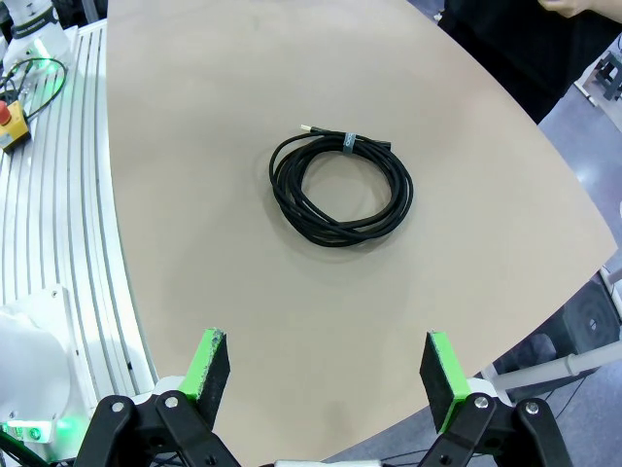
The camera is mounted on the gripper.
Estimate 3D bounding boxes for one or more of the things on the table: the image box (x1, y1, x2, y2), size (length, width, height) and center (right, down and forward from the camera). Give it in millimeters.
- coiled black cable: [269, 126, 414, 247], [146, 134, 23], [28, -49, 352] mm

